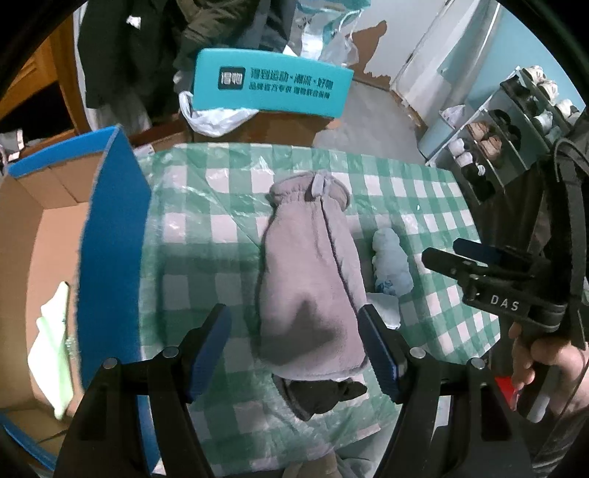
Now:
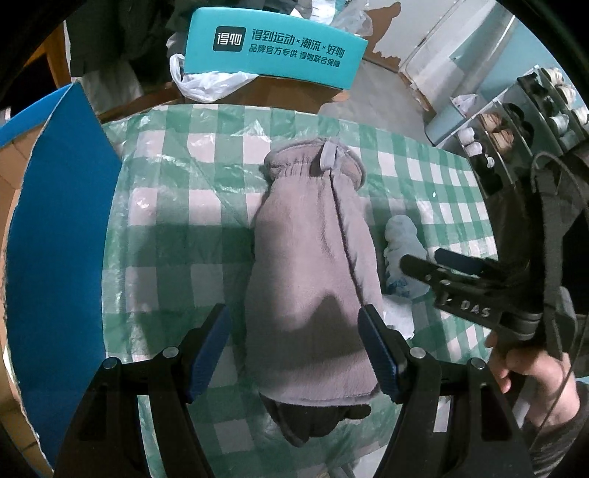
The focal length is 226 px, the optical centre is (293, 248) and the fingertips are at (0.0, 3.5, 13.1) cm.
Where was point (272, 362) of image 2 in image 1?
[282, 348]
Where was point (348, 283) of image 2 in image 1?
[339, 285]
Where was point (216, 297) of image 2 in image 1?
[235, 299]
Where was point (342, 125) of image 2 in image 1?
[332, 155]
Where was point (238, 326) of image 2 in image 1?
[254, 322]
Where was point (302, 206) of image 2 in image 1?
[300, 225]
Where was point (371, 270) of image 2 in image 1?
[356, 273]
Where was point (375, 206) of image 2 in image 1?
[363, 222]
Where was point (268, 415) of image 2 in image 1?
[279, 395]
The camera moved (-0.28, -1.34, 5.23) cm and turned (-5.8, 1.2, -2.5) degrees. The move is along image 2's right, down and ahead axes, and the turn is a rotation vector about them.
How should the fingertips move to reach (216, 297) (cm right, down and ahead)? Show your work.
Same point in image 1: (235, 299)
Lens distortion: small
Corrected for the turn = (235, 299) rotated by (5.8, -1.2, 2.5) degrees = (229, 273)
Disparity in y = 273 - 297 = -24 px
Pixels from centre = 273 - 248 = 25 px
Depth = (focal length × move down - pixels from centre × move ahead) / disparity = (226 × (-1.34) - 25 × 5.23) / (-24) = (-302.84 - 130.75) / (-24) = -433.59 / (-24) = 18.1 cm
Right of the camera ≈ -6.5 cm
Down from the camera ≈ 4.2 cm
Offset = (right, down, depth) - fingertips = (-6.5, 4.2, 18.1) - (0.0, 3.5, 13.1) = (-6.5, 0.7, 5.0) cm
If I closed now, would that point be between the fingertips? no
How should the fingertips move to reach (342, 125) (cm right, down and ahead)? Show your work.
Same point in image 1: (332, 155)
Lens distortion: too large to triangulate
Depth ≈ 25.2 cm
Right of the camera ≈ 6.3 cm
Down from the camera ≈ -15.7 cm
Offset = (right, down, depth) - fingertips = (6.3, -15.7, 25.2) - (0.0, 3.5, 13.1) = (6.3, -19.2, 12.1) cm
If I closed now, would that point be between the fingertips? no
